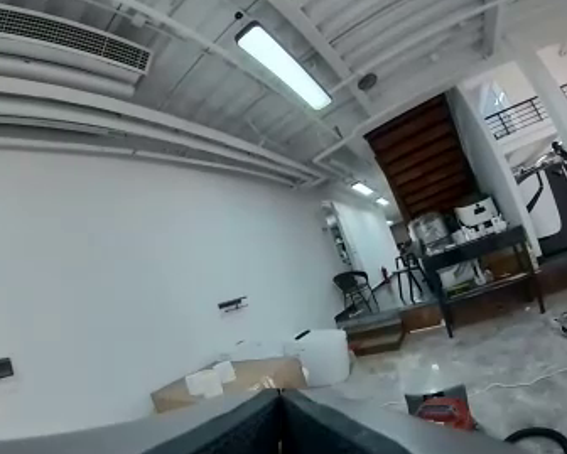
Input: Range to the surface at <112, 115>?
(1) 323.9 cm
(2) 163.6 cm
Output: 2
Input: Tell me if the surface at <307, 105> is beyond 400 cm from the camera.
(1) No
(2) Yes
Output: 1
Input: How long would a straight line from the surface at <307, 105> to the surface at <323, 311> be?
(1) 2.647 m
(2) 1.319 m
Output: 1
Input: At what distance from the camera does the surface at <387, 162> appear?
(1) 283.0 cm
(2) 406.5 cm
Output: 2
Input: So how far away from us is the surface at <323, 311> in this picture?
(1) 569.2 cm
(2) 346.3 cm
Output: 2
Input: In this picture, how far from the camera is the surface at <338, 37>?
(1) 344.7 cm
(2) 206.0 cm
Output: 2
